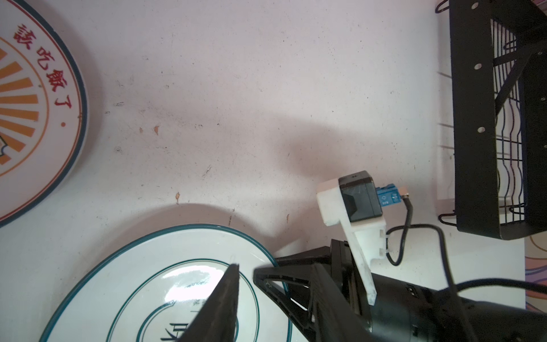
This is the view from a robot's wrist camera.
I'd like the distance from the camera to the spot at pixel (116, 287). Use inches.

~6.1 in

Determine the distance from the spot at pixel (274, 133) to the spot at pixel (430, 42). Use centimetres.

~36.2 cm

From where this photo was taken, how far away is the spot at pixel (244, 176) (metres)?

~0.210 m

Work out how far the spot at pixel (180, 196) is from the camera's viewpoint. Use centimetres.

~18.6 cm

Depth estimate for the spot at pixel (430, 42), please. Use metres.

~0.353 m

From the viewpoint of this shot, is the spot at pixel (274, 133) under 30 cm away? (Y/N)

Y

